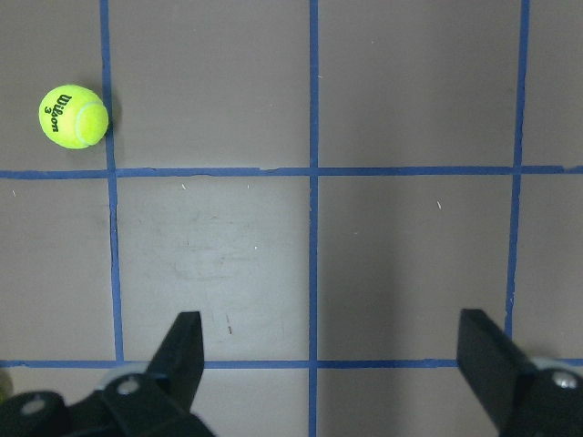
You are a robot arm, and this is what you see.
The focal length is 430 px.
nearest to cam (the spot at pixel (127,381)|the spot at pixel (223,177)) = The spot at pixel (127,381)
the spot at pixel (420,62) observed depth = 48.7 cm
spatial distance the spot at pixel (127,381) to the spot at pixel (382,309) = 44.7 cm
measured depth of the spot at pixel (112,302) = 51.7 cm
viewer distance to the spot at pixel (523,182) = 50.1 cm
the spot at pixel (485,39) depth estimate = 48.5 cm
